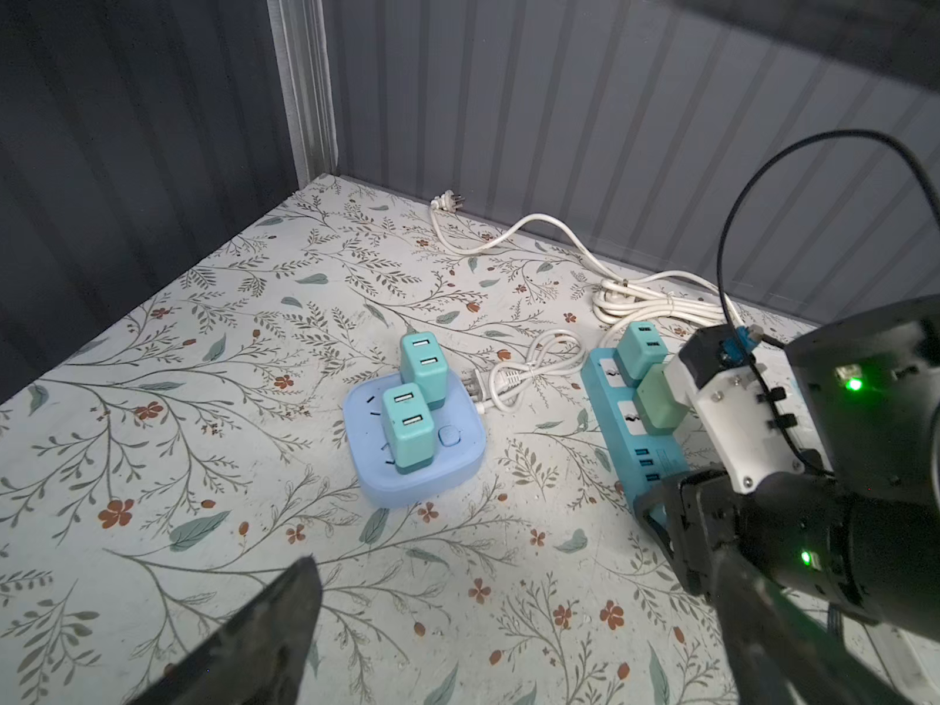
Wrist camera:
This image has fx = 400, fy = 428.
**Question:** When pixel columns are numbered from the left, which object has the smaller column index, the teal socket block at (408, 422) or the blue power strip at (647, 459)?
**Answer:** The teal socket block.

**Question:** If the teal socket block at (408, 422) is handed over to where the blue power strip at (647, 459) sits, which way does it travel in the image, right or left?
**Answer:** Right.

**Question:** If the photo were rotated 90 degrees clockwise, which would be further left: the blue socket block at (639, 351) or the blue power strip at (647, 459)?
**Answer:** The blue power strip.

**Question:** Would an arrow drawn from the gripper pointing toward the blue socket block at (639, 351) aim to the left or right?
**Answer:** Right.

**Question:** Suppose the left side of the image were blacked out. Would the blue socket block at (639, 351) be hidden?
**Answer:** No.

